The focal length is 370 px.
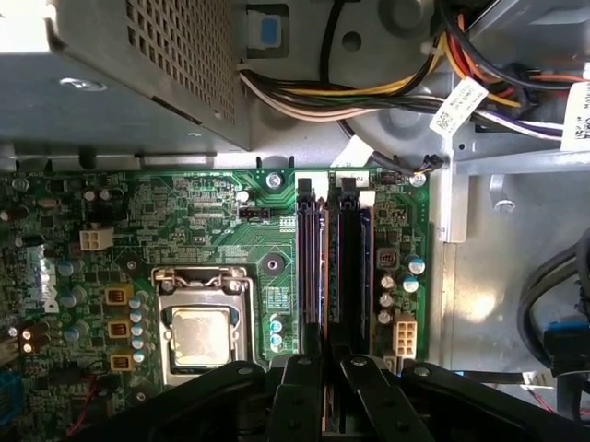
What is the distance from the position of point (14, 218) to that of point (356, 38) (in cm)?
20.0

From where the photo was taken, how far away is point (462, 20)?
132 millimetres

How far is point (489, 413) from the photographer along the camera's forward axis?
8.3cm

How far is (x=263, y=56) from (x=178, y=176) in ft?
0.247

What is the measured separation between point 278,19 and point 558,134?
143mm

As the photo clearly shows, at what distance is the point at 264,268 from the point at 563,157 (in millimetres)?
135

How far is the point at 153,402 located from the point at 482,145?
7.17 inches

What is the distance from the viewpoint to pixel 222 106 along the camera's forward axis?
130mm

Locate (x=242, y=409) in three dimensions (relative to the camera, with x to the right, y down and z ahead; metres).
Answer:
(-0.014, 0.051, 0.100)

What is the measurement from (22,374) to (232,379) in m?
0.176

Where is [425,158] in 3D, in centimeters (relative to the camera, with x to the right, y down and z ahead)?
(6.5, -3.3, 18.2)

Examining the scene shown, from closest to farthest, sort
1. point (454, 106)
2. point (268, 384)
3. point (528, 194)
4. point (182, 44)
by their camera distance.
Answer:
1. point (182, 44)
2. point (268, 384)
3. point (454, 106)
4. point (528, 194)

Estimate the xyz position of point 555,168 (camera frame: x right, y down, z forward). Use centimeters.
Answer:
(7.6, -1.6, 10.5)

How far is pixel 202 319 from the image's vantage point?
7.46 inches

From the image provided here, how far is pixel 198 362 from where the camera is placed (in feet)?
0.633

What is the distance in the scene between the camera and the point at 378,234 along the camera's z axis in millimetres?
186

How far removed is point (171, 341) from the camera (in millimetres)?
191

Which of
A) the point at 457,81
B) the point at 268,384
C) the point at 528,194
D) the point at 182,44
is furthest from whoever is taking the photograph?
the point at 528,194

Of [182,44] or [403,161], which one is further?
[403,161]

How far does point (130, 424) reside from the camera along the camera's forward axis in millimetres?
76

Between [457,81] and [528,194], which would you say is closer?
[457,81]

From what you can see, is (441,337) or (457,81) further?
(441,337)

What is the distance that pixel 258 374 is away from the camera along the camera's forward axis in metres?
0.106
